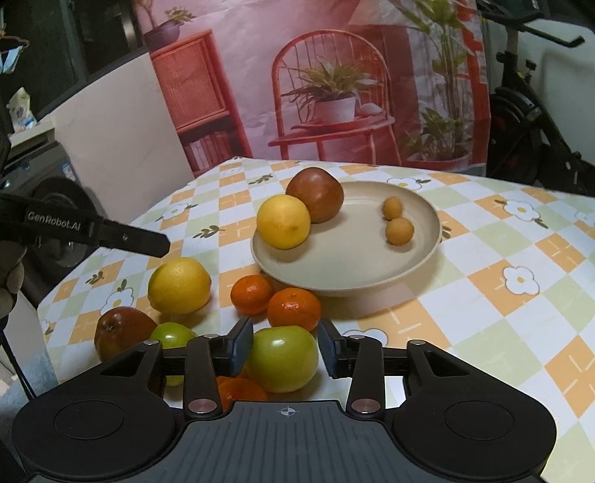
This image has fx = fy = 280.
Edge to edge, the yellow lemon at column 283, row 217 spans 55 millimetres.
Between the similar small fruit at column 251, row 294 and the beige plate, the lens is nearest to the similar small fruit.
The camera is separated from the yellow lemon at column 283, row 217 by 268 millimetres.
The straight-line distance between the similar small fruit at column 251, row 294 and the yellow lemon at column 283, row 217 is 85 millimetres.
